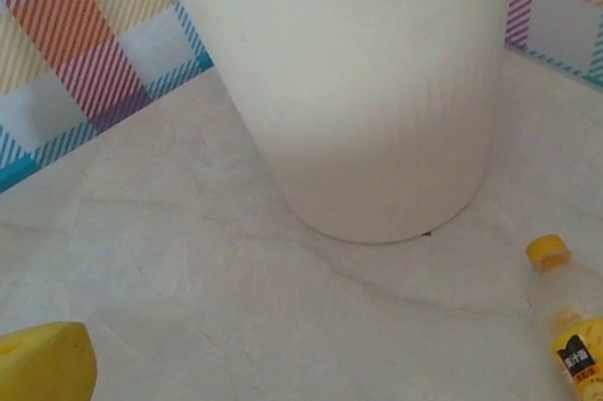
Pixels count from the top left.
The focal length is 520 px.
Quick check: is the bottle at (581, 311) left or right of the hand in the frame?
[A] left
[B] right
B
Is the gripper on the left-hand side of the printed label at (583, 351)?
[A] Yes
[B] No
A
